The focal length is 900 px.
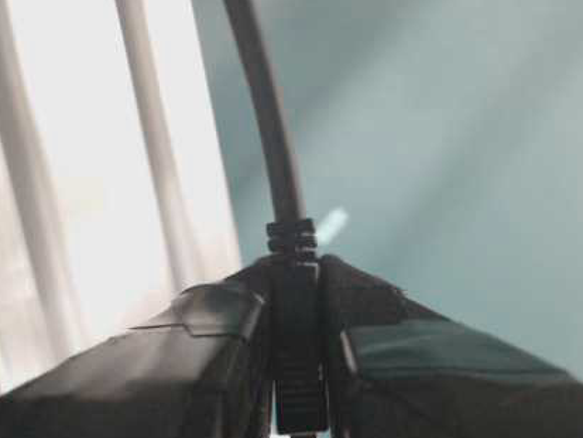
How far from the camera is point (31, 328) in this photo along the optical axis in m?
0.17

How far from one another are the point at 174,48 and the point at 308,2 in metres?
0.07

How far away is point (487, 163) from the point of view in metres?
0.30

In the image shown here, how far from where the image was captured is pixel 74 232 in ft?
0.59

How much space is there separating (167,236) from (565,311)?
190 mm

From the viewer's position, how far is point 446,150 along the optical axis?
289 millimetres

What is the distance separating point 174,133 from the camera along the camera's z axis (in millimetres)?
194

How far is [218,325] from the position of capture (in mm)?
103

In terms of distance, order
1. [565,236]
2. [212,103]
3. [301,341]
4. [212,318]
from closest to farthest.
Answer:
[212,318] < [301,341] < [212,103] < [565,236]

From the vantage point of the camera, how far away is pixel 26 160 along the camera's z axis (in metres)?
0.17

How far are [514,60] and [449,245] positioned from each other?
71mm

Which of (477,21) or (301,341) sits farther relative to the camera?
(477,21)

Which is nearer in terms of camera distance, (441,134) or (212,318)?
(212,318)

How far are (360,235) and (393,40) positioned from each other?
0.197ft

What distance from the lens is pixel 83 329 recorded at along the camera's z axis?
18.2 cm

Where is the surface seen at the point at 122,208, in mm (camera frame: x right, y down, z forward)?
(-35, -2, 187)

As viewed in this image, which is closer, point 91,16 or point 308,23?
point 91,16

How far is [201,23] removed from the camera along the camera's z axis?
0.750 feet

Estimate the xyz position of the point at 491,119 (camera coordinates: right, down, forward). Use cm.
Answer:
(6.8, -3.4, 30.3)

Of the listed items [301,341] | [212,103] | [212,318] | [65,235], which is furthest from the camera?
[212,103]

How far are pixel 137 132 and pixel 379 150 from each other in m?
0.10

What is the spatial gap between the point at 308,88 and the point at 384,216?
0.05 m

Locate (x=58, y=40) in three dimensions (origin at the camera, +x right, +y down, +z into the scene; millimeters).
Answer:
(-45, -35, 177)
